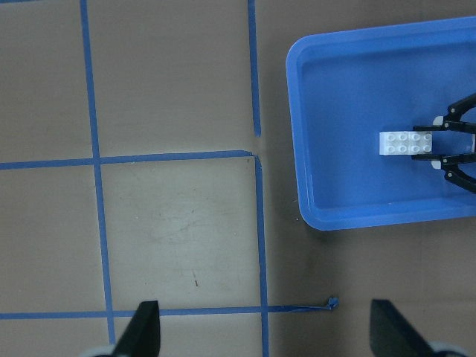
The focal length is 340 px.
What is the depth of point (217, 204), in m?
0.520
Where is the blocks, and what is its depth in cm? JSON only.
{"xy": [404, 142], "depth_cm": 47.8}
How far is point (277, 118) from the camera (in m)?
0.504
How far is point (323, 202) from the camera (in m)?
0.511
